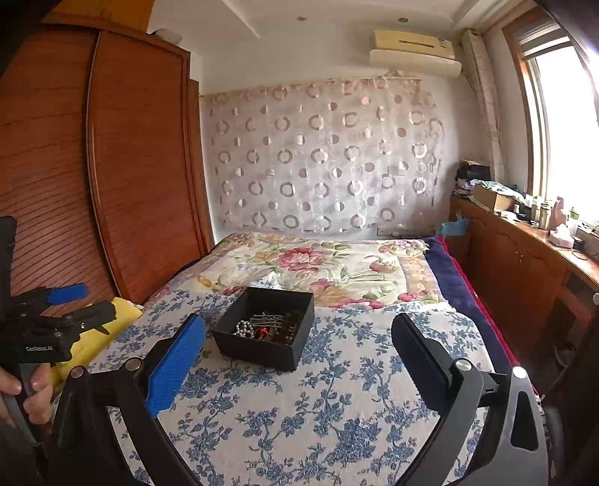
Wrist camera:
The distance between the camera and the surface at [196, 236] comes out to 4.6 feet.
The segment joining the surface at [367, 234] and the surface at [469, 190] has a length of 3.6 feet.
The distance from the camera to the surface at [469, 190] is 5.1 feet.
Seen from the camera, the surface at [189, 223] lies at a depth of 4.4 feet.
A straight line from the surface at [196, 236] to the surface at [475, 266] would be 6.7 feet long.
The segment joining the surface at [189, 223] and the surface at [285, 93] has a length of 4.9 feet.
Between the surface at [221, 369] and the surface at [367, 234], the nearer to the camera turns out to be the surface at [221, 369].
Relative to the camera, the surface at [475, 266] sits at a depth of 4.6 feet.
